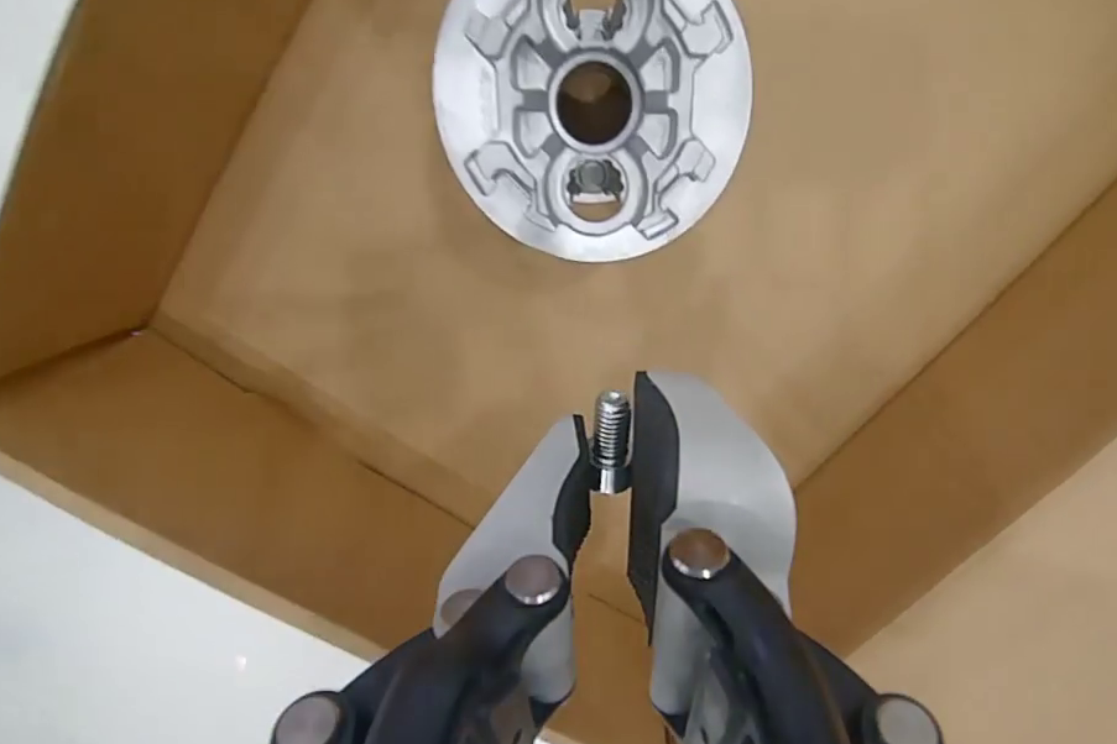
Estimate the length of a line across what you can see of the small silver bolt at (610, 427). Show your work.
Actual size: about 2.1 cm
Edge pixels: (608, 495), (612, 391)
Apparent size = sqrt((612 - 608)^2 + (495 - 391)^2) = 104 px
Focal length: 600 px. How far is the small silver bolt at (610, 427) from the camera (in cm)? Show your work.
Depth = focal length * actual size / apparent size = 600 * 2.1 / 104 = 12.1 cm
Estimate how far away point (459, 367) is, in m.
0.190
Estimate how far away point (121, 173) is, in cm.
12.3
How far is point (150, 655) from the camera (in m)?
0.240
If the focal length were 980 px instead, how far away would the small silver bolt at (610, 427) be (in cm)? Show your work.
Depth = focal length * actual size / apparent size = 980 * 2.1 / 104 = 19.8 cm
